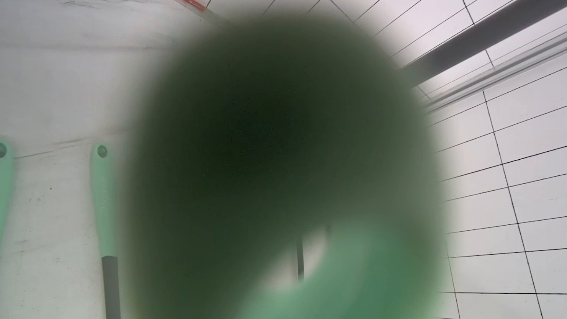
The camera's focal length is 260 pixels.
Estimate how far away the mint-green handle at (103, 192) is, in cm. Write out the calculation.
True span ≈ 10.8 cm
Endpoints: (102, 142), (105, 255)
Apparent span = √((105 - 102)² + (255 - 142)²) = 113 px
Distance = focal length · true span / apparent span = 260 · 10.8 / 113 = 24.8 cm
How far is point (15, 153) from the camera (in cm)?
22.5
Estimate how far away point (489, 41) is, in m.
0.194
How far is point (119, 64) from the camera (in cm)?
29.9
